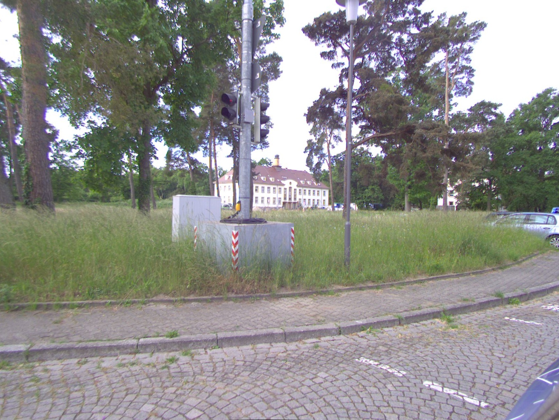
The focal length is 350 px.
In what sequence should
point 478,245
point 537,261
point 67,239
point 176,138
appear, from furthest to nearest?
1. point 176,138
2. point 537,261
3. point 478,245
4. point 67,239

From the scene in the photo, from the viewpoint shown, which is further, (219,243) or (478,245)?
(478,245)

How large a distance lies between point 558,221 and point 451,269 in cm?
975

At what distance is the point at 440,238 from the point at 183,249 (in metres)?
6.84

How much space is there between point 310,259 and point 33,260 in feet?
15.4

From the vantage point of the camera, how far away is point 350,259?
679cm

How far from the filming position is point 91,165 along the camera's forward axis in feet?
53.9

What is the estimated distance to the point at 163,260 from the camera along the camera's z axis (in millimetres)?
5920

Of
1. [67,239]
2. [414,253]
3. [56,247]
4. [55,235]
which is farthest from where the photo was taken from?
[414,253]

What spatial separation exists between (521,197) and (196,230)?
286 feet

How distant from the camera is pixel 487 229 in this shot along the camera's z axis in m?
10.0

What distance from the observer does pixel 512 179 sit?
226 ft

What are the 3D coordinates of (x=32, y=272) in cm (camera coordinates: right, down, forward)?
(-383, 93, 528)

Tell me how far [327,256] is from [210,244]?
2373 mm

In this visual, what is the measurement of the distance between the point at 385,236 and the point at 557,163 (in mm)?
95214

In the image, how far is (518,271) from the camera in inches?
332

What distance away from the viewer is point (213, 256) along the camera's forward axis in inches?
227

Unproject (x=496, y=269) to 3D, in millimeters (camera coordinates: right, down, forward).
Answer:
(5250, 1380, 8580)

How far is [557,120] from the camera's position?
238 feet

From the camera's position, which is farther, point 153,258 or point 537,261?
point 537,261

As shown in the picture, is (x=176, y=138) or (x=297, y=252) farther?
(x=176, y=138)

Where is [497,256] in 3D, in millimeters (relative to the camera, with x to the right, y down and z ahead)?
(5529, 1135, 8984)

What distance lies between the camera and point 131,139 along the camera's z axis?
1627 centimetres
